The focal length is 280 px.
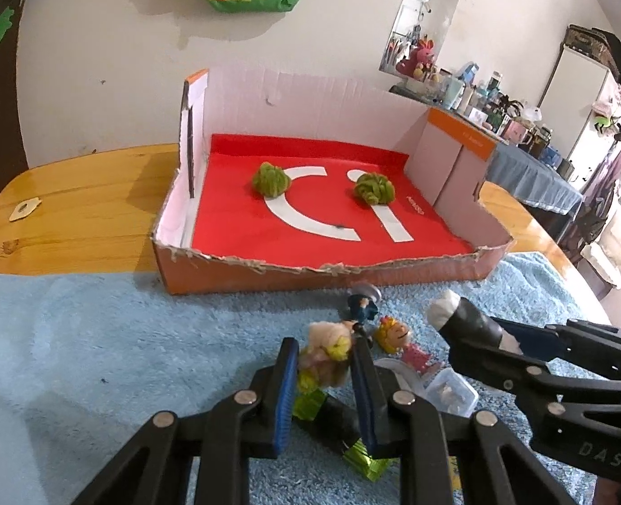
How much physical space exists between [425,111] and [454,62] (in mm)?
1246

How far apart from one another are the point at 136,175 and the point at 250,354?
25.7cm

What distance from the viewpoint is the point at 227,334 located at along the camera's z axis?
0.15 meters

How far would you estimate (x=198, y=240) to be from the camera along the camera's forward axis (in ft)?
0.67

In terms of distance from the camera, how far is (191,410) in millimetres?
116

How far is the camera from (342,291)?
0.19m

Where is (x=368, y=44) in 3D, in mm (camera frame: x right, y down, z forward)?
(243, -949, 979)

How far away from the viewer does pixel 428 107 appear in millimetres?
307

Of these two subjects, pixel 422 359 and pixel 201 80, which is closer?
pixel 422 359

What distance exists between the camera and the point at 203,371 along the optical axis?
0.13 meters

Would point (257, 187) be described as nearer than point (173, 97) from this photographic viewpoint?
Yes

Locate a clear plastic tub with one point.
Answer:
[452,390]

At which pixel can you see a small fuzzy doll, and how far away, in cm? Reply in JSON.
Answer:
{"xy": [326, 356], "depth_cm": 11.0}

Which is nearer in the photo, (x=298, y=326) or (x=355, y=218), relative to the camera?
(x=298, y=326)

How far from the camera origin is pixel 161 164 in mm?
295

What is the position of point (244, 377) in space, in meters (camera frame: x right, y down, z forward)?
(-0.037, 0.067, 0.137)

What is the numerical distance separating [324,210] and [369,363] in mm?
185

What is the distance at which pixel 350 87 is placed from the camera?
0.929ft

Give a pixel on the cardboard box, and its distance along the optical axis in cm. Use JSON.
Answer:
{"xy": [324, 277], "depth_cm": 16.2}

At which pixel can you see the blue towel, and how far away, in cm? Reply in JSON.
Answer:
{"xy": [98, 347], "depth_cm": 12.4}

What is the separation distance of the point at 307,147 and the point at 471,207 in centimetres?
20.2
